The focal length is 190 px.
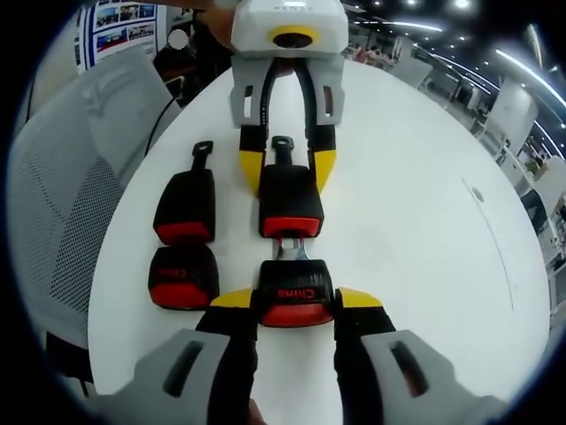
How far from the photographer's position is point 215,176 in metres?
0.20

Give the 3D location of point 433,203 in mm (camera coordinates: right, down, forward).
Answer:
(209, -14, 209)

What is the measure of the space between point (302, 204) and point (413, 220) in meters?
0.15

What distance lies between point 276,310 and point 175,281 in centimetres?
6.8

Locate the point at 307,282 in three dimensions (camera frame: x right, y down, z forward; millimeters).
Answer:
(13, 45, 117)

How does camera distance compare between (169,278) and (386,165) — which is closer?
(169,278)

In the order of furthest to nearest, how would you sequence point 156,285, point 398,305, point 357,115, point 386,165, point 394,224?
point 357,115, point 386,165, point 394,224, point 398,305, point 156,285

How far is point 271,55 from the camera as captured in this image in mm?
104

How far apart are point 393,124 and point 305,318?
38.1 cm

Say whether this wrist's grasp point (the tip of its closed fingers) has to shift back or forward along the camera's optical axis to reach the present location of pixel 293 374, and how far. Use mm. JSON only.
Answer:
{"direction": "back", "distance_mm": 28}

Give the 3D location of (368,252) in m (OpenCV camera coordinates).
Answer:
(0.076, 0.038, 0.164)

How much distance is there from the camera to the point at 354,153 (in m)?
0.24

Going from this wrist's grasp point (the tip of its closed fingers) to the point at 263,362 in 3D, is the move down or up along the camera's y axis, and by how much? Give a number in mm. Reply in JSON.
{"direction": "down", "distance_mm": 44}

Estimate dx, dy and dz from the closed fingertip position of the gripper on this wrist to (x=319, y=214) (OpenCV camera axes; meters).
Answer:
(0.020, -0.061, 0.016)

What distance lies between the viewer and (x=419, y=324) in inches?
4.78

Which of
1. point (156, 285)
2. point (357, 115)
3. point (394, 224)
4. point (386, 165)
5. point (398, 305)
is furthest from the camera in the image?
point (357, 115)

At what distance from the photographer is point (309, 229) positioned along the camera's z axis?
0.15 m

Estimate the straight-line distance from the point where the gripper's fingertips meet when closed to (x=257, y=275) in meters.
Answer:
0.04

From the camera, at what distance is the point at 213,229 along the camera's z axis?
14.3 centimetres

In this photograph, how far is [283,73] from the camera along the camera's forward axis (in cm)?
13.9

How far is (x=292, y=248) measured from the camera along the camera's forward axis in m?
0.14

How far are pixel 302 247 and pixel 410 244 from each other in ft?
0.42

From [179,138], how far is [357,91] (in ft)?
1.44

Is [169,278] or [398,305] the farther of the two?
[398,305]

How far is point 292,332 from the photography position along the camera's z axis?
0.12 metres

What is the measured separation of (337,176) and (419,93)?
905 millimetres

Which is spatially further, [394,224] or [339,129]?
[339,129]
